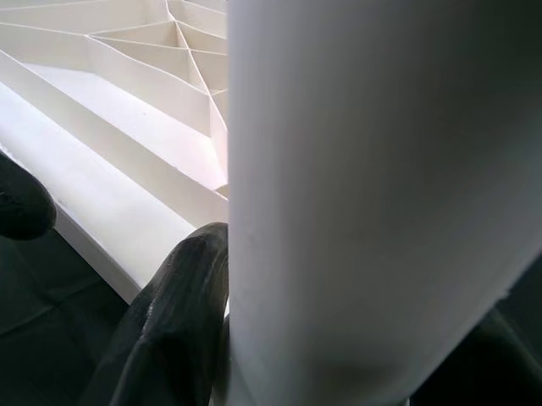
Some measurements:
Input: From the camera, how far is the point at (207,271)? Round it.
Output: Looks like 7 cm.
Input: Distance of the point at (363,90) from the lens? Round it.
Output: Approximately 5 cm.
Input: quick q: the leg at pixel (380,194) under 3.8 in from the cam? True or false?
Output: True.
